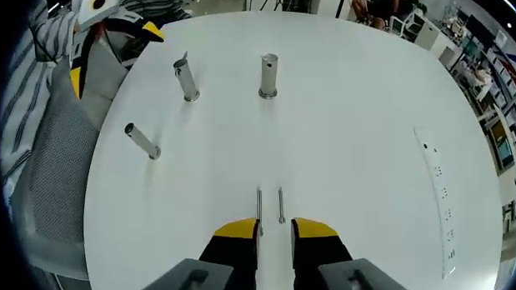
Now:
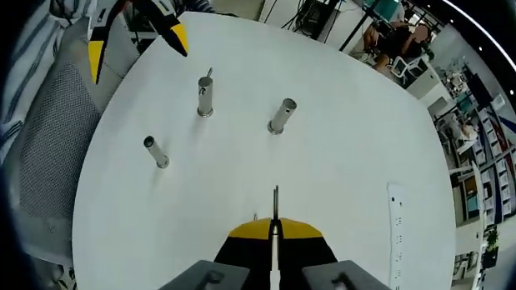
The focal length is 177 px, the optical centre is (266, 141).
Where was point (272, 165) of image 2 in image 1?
[271, 130]
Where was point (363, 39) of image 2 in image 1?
[353, 10]
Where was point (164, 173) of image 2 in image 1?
[157, 164]
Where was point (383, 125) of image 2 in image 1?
[390, 72]
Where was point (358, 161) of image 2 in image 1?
[372, 110]
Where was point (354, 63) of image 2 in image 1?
[345, 24]
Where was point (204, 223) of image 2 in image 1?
[202, 209]
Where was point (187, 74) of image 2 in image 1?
[172, 71]
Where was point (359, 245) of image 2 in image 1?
[400, 207]
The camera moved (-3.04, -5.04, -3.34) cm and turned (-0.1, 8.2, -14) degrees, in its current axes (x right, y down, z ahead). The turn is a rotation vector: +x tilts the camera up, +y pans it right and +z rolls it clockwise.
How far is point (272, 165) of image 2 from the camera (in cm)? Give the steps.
Same point in image 1: (271, 130)
Lens distortion: small
With the camera's turn undone = (271, 130) rotated by (0.1, -8.2, 14) degrees = (248, 128)
Parallax in y = 128 - 165 = -37 px
Pixels from centre = 128 - 141 = -13 px
Depth = (focal length * move down - pixels from centre * move ahead) / parallax = (177 * (-5.04) - (-13) * (-3.34)) / (-37) = (-892.08 - 43.42) / (-37) = -935.5 / (-37) = 25.3 cm
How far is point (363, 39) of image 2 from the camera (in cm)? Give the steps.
Same point in image 1: (353, 10)
Lens distortion: too large to triangulate
Estimated depth: about 168.8 cm
